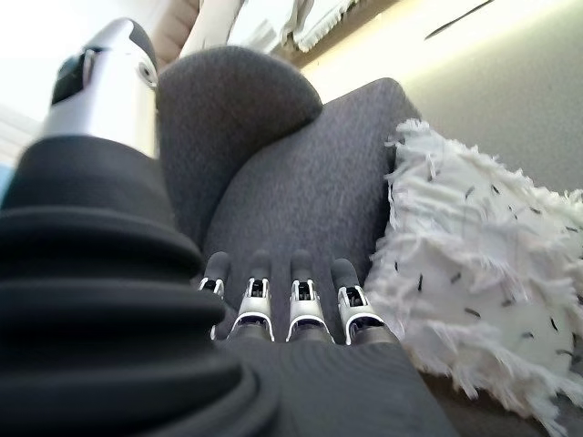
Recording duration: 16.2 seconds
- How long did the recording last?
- 16.2 seconds
- For this image, determine the depth of the spot at (242, 201). Use a full sentence.
- The estimated depth of the spot at (242, 201) from the camera is 76.2 centimeters.
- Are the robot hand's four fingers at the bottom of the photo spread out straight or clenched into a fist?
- They are spread out straight, not clenched.
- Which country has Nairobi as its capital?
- Kenya
- What is the distance between the camera and the spot at (415, 81)? Use a full sentence.
- The distance from the camera to the spot at (415, 81) is 103.0 centimeters.
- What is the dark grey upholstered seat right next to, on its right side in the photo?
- It is next to a white, shaggy pillow with small dark marks.
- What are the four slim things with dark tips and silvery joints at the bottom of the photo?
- Robot fingers
